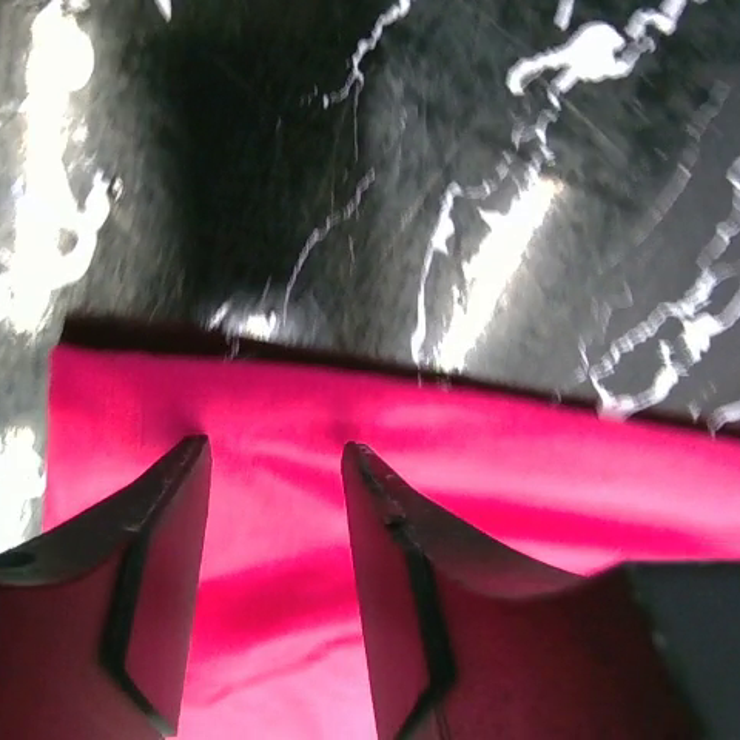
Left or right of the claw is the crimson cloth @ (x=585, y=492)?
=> Hmm, right.
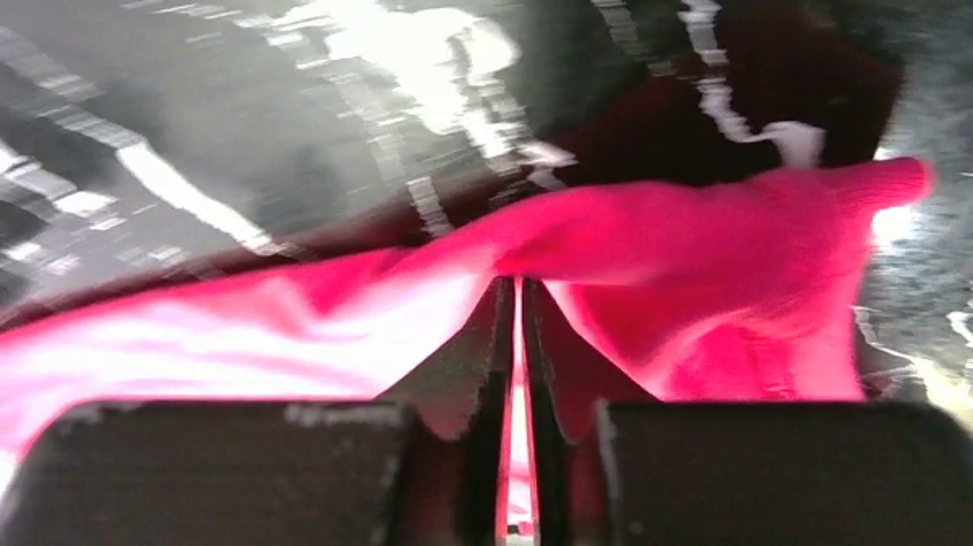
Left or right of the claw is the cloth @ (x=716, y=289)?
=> Hmm, right.
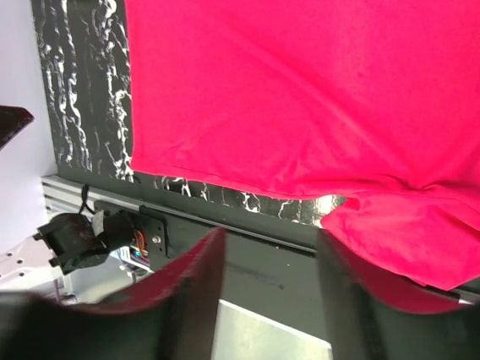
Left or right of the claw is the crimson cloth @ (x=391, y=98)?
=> Hmm, right.
